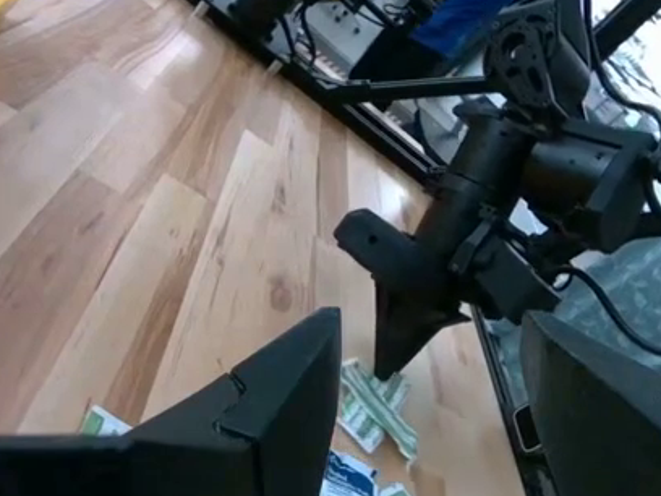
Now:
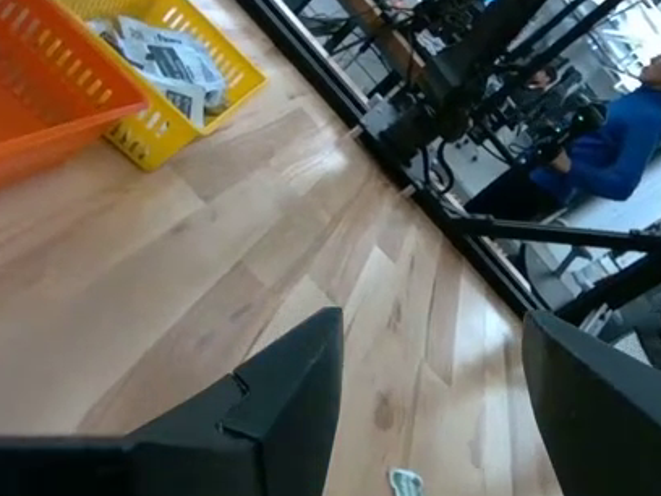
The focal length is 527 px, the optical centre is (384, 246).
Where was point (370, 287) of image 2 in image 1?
[245, 175]
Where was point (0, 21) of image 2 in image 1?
out of view
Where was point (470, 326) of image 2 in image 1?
[363, 194]
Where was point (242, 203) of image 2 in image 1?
[68, 105]
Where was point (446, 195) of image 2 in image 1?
[316, 64]
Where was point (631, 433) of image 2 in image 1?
on the gripper
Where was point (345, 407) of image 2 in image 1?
[236, 297]
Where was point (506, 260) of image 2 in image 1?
[395, 126]
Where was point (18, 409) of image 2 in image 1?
out of view
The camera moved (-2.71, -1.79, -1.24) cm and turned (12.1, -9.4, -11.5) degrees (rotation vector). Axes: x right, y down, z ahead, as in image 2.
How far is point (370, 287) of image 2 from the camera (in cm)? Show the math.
Same point in image 1: (245, 175)
Lens distortion: small
Corrected for the turn = (245, 175) rotated by (-12.1, 9.4, 11.5) degrees = (340, 270)
Parallax in x = 340 - 370 = -30 px
Pixels from centre = 340 - 384 = -44 px
Depth = (focal length * move right - pixels from centre * move ahead) / parallax = (527 * (-2.71) - (-44) * (-1.24)) / (-30) = (-1428.17 - 54.56) / (-30) = -1482.73 / (-30) = 49.4 cm
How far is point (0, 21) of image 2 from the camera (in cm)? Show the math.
Same point in image 1: out of view, so can't triangulate
Depth by eye ~ 28.2 cm
